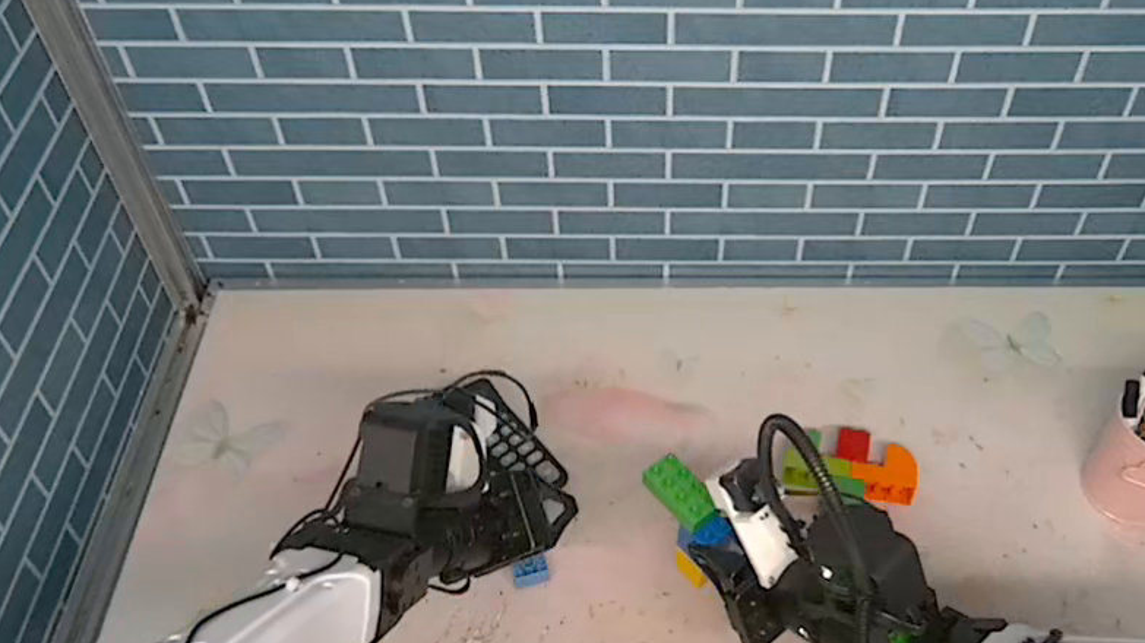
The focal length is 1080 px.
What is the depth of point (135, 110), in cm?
108.0
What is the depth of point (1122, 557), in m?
1.02
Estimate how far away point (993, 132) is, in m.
1.11
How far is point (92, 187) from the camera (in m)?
1.08
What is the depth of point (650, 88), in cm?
106.8
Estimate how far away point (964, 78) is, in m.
1.06
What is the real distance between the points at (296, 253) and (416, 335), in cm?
18.1
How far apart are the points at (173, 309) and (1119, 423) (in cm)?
103.8
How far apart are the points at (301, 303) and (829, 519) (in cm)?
75.0
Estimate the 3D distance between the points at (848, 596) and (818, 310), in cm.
57.4
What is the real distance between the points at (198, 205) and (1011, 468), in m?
0.91
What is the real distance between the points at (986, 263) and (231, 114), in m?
0.84
